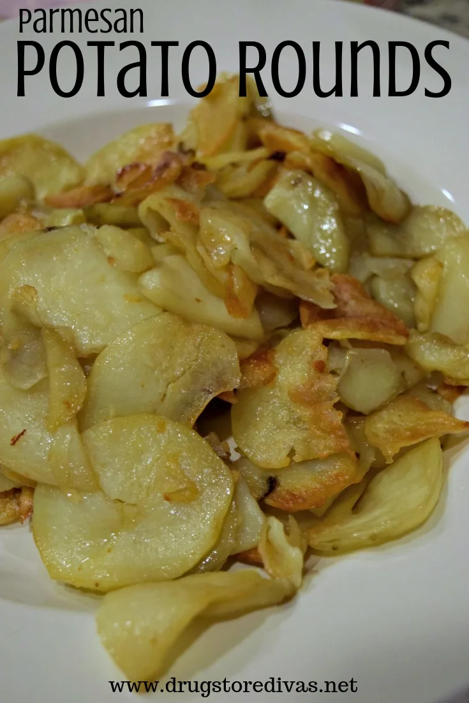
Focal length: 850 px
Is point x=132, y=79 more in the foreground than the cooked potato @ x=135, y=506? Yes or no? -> no
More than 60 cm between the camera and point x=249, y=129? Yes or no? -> no
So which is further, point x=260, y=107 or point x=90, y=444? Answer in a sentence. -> Point x=260, y=107 sits farther back.
